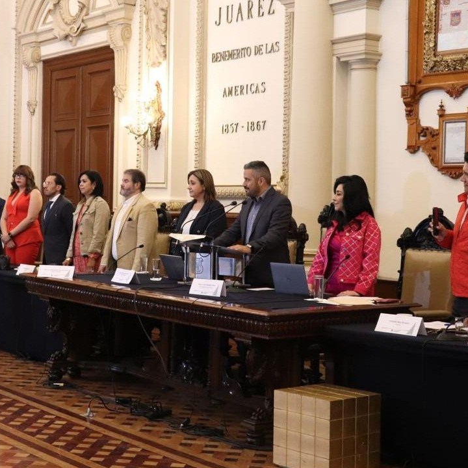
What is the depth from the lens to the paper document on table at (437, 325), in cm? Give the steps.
Edges: (424, 325), (454, 325)
True size parallel to the image plane ≈ 12.9 cm
Apparent size = 454 - 424 = 30 px
Focal length ≈ 920 px
Distance = focal length × true size / apparent size = 920 × 12.9 / 30 = 395.6 cm
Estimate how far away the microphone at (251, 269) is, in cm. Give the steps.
Edges: (244, 244), (263, 287)
True size parallel to the image plane ≈ 25.3 cm
Apparent size = √((263 - 244)² + (287 - 244)²) = 47 px
Distance = focal length × true size / apparent size = 920 × 25.3 / 47 = 495.2 cm
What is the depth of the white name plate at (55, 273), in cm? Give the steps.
Edges: (37, 269), (74, 273)
True size parallel to the image plane ≈ 23.4 cm
Apparent size = √((74 - 37)² + (273 - 269)²) = 37 px
Distance = focal length × true size / apparent size = 920 × 23.4 / 37 = 581.8 cm
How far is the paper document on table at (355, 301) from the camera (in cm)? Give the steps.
Edges: (328, 300), (375, 300)
True size parallel to the image plane ≈ 22.6 cm
Apparent size = 375 - 328 = 47 px
Distance = focal length × true size / apparent size = 920 × 22.6 / 47 = 442.4 cm
